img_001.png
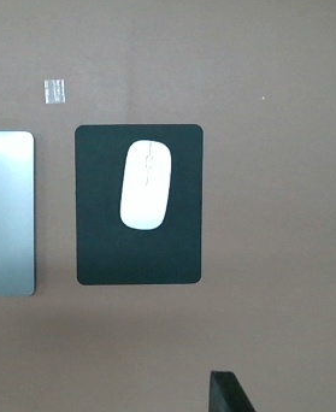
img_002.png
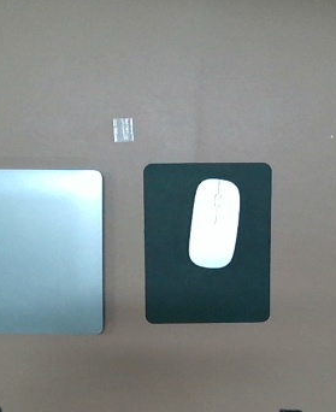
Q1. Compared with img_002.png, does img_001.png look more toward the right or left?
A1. right

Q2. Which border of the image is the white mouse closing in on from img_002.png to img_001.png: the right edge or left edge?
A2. left edge

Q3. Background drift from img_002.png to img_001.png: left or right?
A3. left

